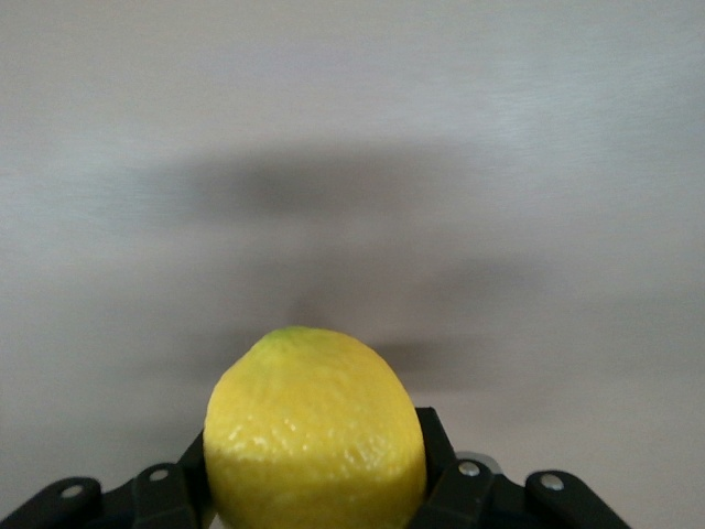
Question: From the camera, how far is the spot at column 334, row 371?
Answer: I'd say 12.2cm.

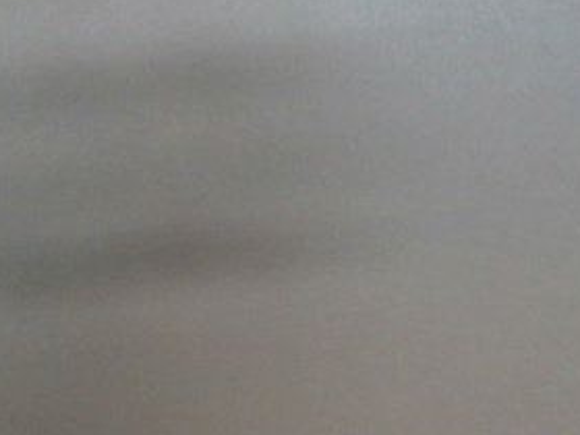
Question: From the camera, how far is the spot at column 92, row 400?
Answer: I'd say 51.0cm.

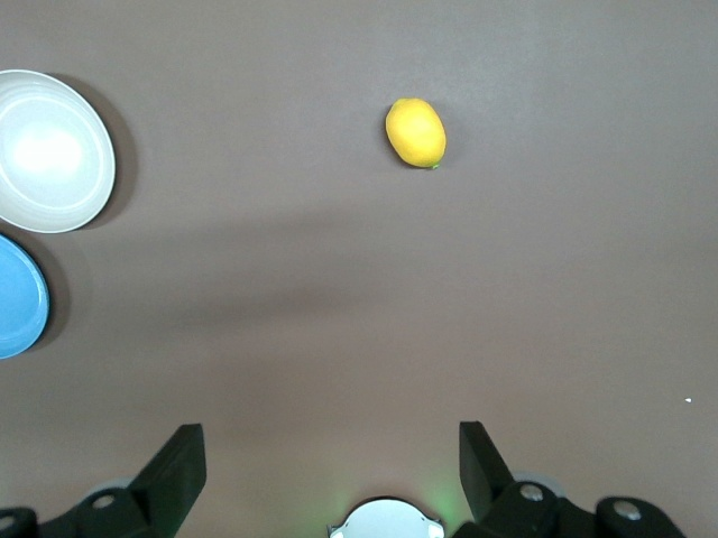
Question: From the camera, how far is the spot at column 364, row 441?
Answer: I'd say 66.4cm.

